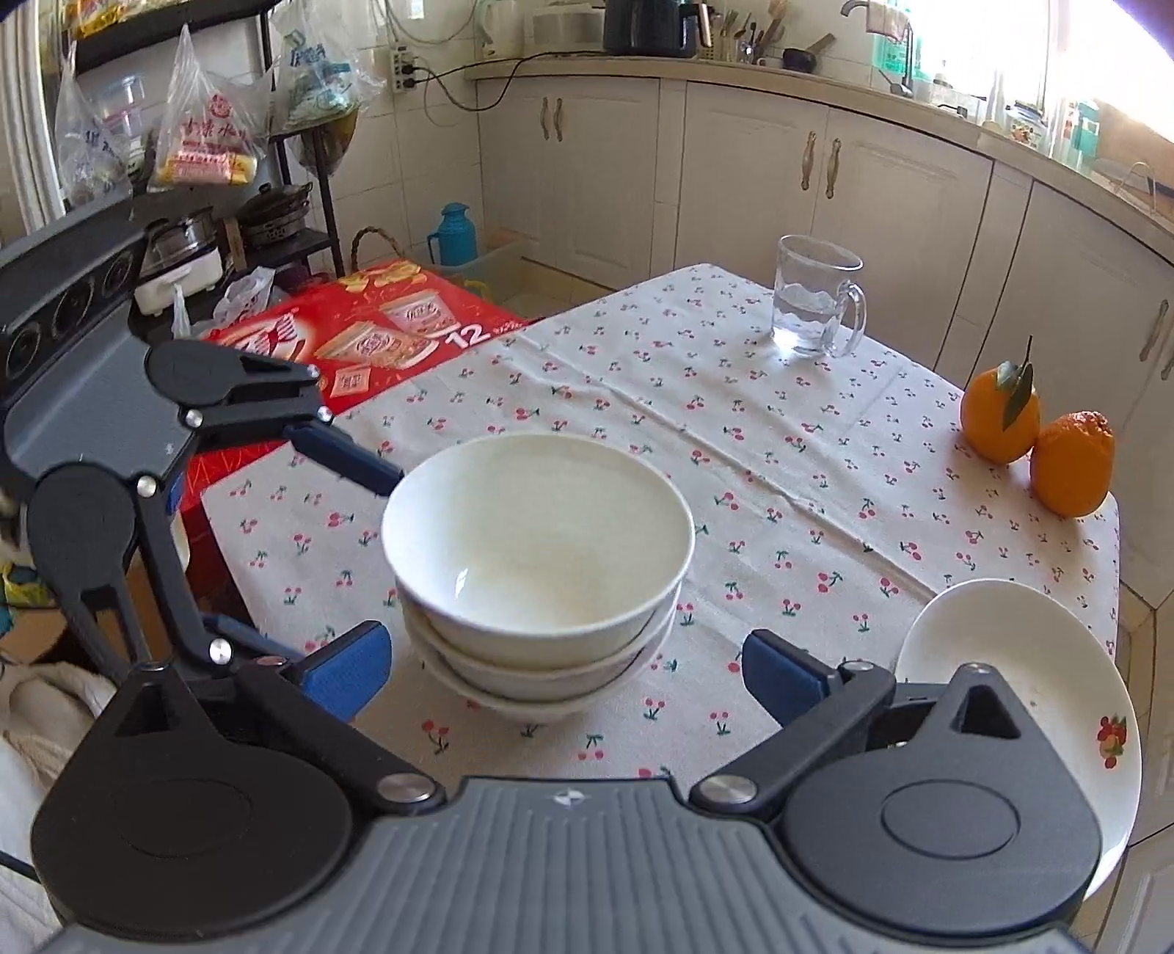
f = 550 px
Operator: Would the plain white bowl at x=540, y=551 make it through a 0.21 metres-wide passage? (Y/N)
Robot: Y.
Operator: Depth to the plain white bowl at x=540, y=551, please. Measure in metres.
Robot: 0.228 metres.
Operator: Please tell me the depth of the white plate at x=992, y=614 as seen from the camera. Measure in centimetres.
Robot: 22.9 centimetres.
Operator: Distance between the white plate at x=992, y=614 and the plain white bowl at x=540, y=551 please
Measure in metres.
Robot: 0.247 metres.
